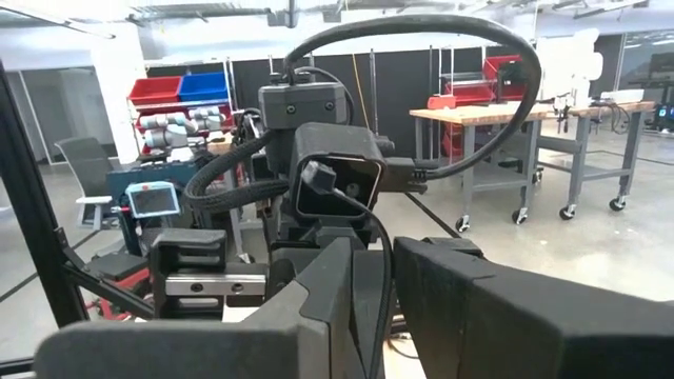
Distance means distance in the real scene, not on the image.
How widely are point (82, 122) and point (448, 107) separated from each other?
188.64 inches

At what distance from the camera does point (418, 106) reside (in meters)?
4.713

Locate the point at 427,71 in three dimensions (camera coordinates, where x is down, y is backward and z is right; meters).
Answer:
(-1.662, -4.669, 1.220)

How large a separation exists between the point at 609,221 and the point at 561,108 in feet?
3.555

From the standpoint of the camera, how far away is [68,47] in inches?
174.10

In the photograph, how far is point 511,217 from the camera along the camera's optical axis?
319.3cm

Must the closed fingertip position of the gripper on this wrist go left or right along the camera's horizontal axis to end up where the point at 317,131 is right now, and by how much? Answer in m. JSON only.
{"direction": "left", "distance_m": 0.022}

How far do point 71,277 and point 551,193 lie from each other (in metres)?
4.186

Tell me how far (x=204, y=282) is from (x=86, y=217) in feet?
10.063

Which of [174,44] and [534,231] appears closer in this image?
[534,231]

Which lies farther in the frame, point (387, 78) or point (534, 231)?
point (387, 78)

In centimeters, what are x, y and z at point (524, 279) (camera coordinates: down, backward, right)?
(1.6, -6.1, 3.4)

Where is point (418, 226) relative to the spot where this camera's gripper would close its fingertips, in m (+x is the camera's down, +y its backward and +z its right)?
(0.305, -3.055, 0.735)

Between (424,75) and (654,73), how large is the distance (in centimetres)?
359.4

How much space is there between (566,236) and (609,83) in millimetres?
3847

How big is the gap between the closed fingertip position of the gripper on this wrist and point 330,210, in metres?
0.094

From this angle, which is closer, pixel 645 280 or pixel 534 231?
pixel 645 280

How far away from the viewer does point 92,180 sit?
2607 millimetres

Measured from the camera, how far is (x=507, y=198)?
143.51 inches

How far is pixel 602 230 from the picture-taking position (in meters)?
2.834

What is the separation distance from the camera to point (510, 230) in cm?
296.4

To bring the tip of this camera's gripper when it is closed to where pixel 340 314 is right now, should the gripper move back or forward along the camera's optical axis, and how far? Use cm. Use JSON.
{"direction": "back", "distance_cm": 3.6}

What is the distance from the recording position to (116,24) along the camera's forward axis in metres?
4.574

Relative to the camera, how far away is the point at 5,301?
7.938ft

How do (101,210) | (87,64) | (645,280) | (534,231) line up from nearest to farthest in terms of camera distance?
(645,280), (101,210), (534,231), (87,64)

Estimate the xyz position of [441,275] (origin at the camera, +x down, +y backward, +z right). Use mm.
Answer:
(18, -74, 23)

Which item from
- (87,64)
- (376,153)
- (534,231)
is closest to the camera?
(376,153)
